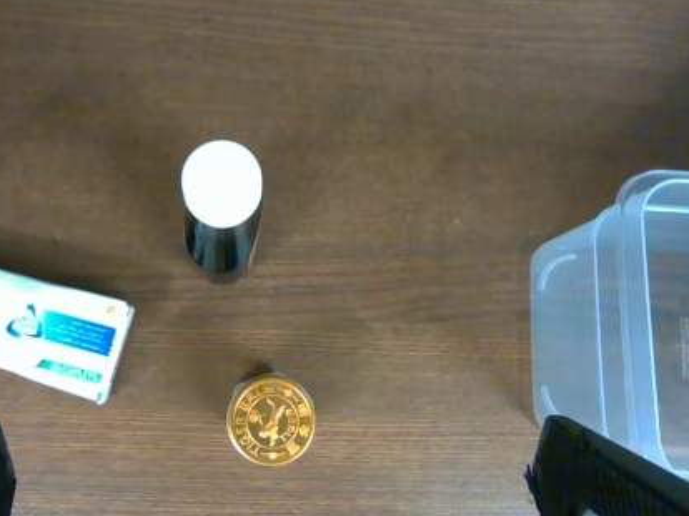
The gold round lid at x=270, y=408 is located 15.2 centimeters from the end effector's fingertips.
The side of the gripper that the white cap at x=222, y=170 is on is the left.
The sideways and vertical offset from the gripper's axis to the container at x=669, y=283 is 23.7 centimeters right and 8.4 centimeters down.
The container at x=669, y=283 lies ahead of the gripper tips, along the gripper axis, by 21.3 centimeters.
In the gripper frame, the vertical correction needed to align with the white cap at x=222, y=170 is 1.3 centimeters up.
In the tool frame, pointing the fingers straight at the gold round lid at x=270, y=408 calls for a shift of 0.3 centimeters left and 9.6 centimeters down.
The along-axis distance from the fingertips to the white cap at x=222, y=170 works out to 12.4 centimeters.
